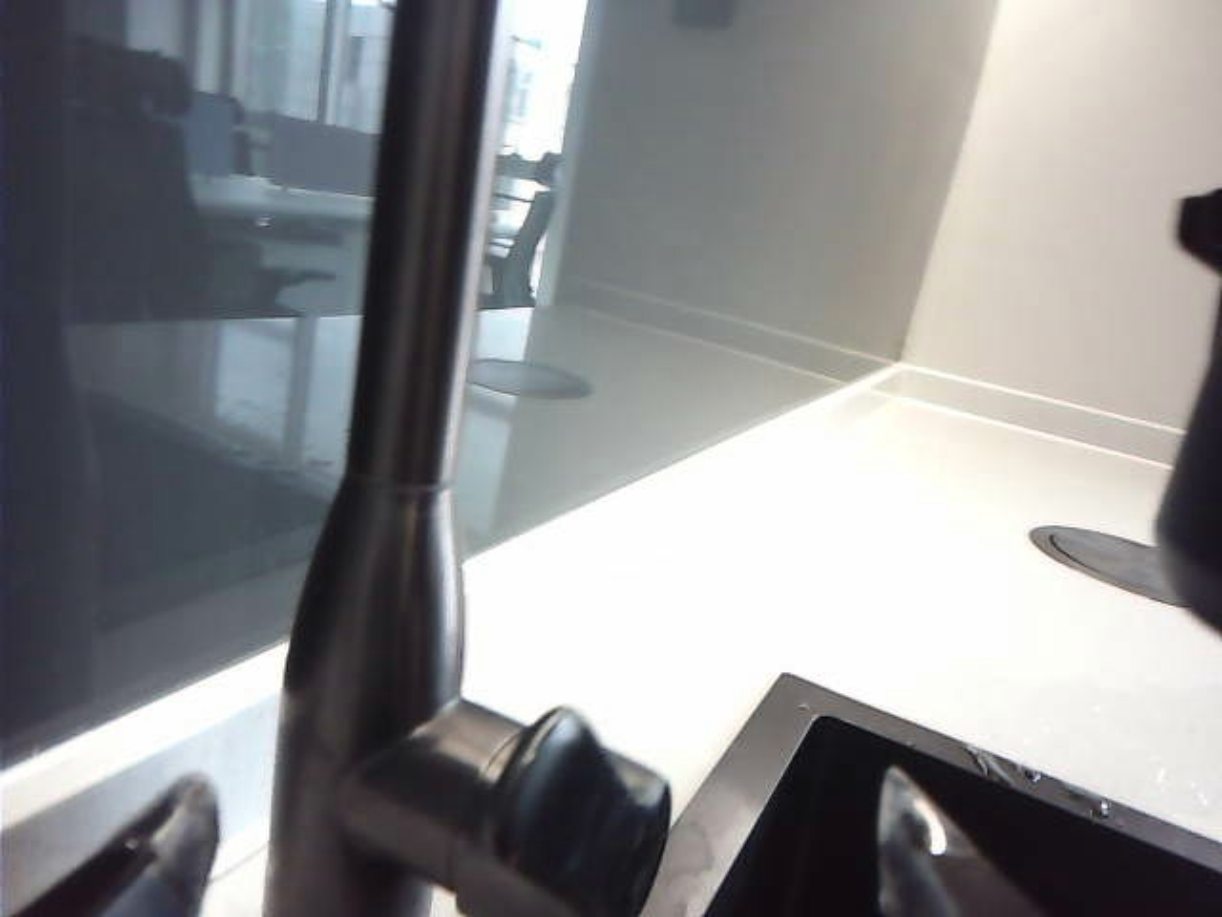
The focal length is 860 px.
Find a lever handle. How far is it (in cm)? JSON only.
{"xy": [531, 820], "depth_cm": 16.8}
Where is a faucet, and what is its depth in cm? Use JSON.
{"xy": [409, 788], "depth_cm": 18.5}
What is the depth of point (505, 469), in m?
0.408
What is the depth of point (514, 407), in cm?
40.4
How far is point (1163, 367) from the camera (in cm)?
119.5
